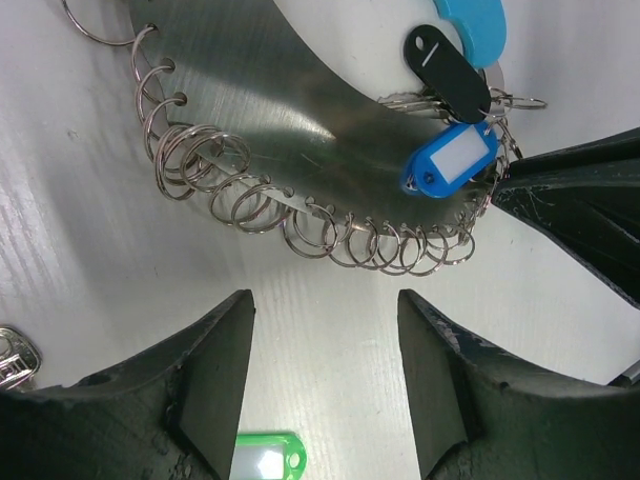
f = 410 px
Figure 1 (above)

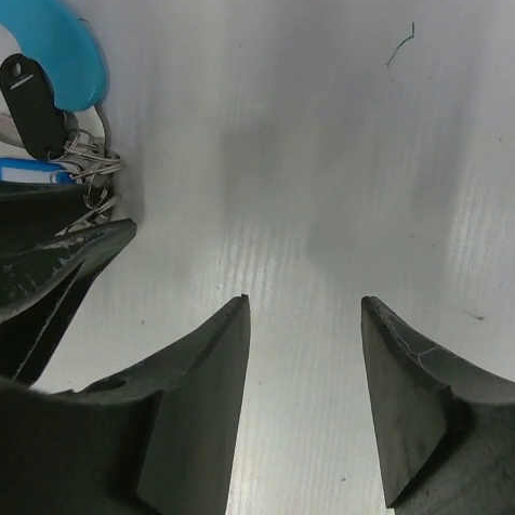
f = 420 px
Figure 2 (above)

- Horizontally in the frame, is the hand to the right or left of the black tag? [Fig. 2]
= right
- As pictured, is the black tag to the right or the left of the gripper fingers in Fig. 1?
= right
